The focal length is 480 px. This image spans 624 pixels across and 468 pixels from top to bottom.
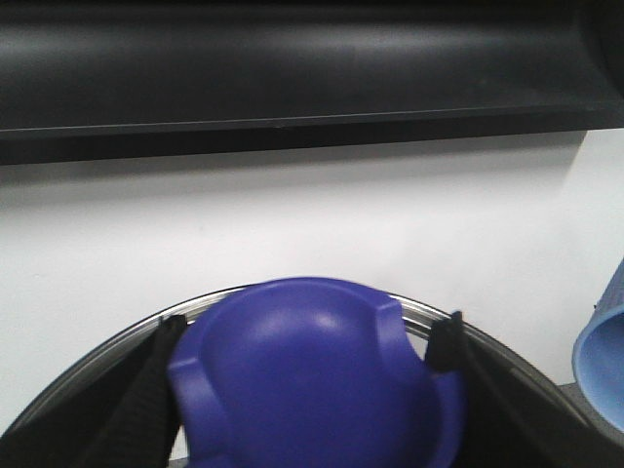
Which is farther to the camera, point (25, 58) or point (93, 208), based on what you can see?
point (93, 208)

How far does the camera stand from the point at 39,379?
40.5cm

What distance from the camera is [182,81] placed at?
1.068ft

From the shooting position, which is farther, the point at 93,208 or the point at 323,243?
the point at 323,243

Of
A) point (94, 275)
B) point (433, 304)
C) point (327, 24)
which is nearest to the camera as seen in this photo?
point (327, 24)

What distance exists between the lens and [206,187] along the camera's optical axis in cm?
39.2

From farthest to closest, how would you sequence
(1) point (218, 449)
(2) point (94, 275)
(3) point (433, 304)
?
(3) point (433, 304) → (2) point (94, 275) → (1) point (218, 449)

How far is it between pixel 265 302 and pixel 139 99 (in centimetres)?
25.1

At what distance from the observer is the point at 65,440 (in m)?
0.064

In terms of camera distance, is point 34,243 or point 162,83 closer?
point 162,83

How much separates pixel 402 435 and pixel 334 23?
32.7 centimetres

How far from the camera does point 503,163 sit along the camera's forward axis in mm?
449

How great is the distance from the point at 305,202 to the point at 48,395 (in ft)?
0.992

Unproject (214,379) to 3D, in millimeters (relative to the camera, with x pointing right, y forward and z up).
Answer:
(-19, 94, -32)

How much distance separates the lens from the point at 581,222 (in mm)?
486

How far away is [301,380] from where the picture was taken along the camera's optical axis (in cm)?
10.0

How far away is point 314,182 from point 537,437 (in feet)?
1.153

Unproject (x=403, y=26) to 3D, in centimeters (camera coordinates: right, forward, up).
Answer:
(7.0, 37.3, 14.5)

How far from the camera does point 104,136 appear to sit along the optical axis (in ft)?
0.984

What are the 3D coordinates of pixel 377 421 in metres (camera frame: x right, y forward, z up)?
(0.013, 0.094, -0.040)

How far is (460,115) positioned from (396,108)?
48mm

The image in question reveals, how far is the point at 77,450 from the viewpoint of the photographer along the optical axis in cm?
6.3
